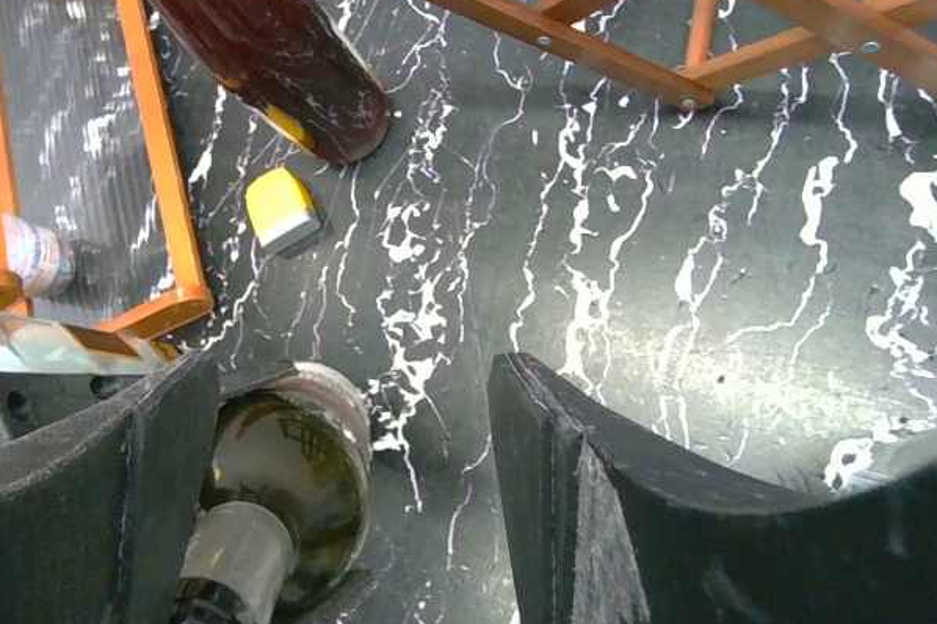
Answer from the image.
Would taping a card over the left half of the image leave the wine bottle @ <248, 21> mostly uncovered?
no

Suppose you tipped the photo onto its side so its top edge faced right. Which of the wine bottle @ <248, 21> or the small yellow block @ <279, 207> would sit nearer the right edge?
the wine bottle

If the photo were flipped upside down, which of the wine bottle @ <248, 21> or the small yellow block @ <279, 207> would end up nearer the top edge?
the small yellow block

